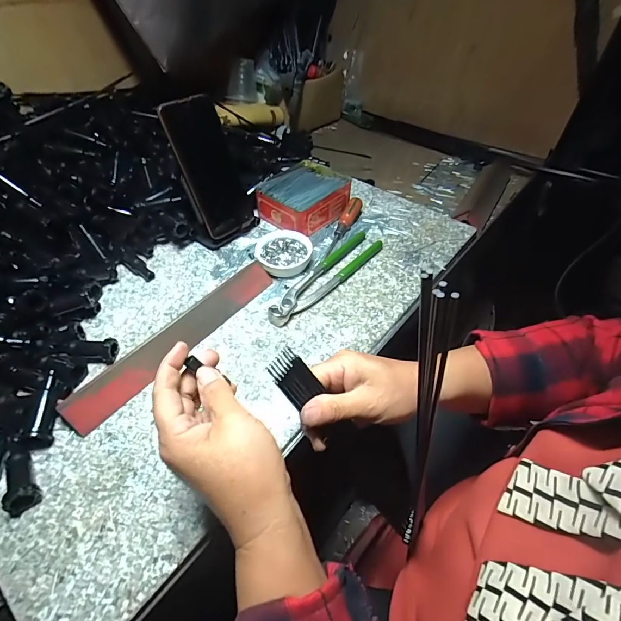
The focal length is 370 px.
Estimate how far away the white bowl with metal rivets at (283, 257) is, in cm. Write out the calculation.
Edges: (254, 252), (312, 252)
Physical size parallel to the image plane ≈ 7.7 cm
Size in the image = 312 − 254 = 58 px
Depth = focal length × physical size ÷ size in the image = 370 × 7.7 ÷ 58 = 49.1 cm
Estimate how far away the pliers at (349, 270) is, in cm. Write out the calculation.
Edges: (272, 324), (378, 240)
Physical size parallel to the image plane ≈ 17.4 cm
Size in the image = √((378 − 272)² + (324 − 240)²) = 135 px
Depth = focal length × physical size ÷ size in the image = 370 × 17.4 ÷ 135 = 47.7 cm
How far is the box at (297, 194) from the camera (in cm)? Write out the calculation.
Edges: (255, 195), (350, 195)
Physical size parallel to the image plane ≈ 14.4 cm
Size in the image = 350 − 255 = 95 px
Depth = focal length × physical size ÷ size in the image = 370 × 14.4 ÷ 95 = 56.1 cm
